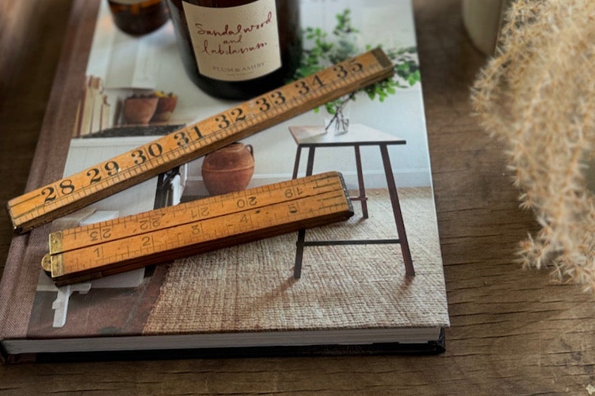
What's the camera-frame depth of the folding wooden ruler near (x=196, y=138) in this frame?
0.716 m.
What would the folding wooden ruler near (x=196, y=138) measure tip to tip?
0.226 m.
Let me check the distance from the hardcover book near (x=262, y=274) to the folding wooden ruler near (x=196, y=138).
0.094 m.
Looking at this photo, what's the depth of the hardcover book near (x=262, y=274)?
0.663 m.
